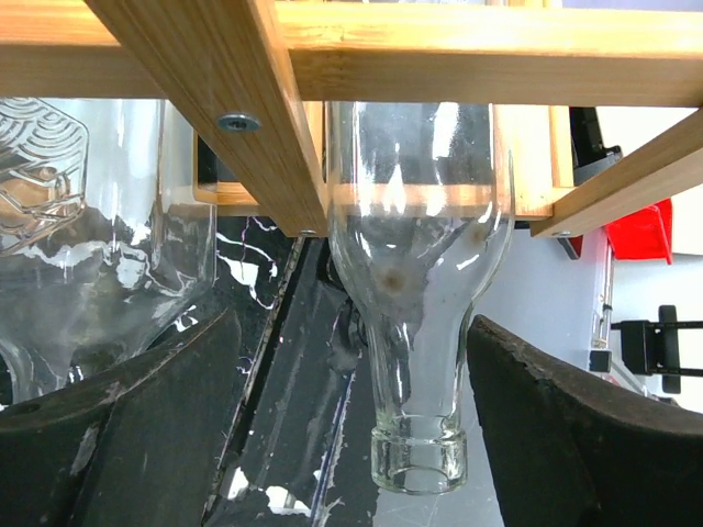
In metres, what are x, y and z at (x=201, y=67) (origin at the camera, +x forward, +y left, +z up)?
(0.072, 0.023, 0.030)

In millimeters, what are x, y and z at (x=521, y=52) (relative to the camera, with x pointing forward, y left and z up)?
(81, -29, 36)

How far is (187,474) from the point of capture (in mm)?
107

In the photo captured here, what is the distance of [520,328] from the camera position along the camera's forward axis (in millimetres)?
507

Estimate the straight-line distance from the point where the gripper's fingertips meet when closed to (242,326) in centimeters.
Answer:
12.8

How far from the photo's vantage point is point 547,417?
0.281 ft

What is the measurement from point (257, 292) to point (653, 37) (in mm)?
224

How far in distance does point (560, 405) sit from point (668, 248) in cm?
79.6

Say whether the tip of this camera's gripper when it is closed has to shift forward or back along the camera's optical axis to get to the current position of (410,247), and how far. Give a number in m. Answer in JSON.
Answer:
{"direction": "back", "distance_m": 0.024}

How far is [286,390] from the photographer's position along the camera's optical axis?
28.1 centimetres

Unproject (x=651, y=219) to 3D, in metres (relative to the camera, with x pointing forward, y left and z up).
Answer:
(0.691, -0.443, 0.065)

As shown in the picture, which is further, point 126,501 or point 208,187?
point 208,187

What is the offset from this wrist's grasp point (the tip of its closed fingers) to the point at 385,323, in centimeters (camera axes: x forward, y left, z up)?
(-1.6, -1.0, 0.2)

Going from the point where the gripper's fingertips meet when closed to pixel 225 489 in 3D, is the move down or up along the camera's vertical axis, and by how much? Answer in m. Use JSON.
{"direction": "down", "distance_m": 0.099}

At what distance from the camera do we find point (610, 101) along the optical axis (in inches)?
3.75

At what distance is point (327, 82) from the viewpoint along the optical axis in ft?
0.295

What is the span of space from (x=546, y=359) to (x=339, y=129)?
7.8 centimetres

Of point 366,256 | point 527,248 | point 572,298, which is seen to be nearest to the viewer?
point 366,256

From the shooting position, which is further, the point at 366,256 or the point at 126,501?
the point at 366,256

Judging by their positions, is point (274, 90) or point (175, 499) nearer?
point (274, 90)

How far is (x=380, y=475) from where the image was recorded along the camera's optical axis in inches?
5.40

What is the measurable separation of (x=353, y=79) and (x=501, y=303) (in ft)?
1.398

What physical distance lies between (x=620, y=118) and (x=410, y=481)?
0.225m

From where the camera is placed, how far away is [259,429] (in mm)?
265

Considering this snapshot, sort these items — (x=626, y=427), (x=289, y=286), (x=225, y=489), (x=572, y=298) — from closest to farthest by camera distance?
(x=626, y=427)
(x=225, y=489)
(x=289, y=286)
(x=572, y=298)

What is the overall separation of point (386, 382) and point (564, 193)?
0.325ft

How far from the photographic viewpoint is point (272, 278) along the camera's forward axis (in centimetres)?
28.0
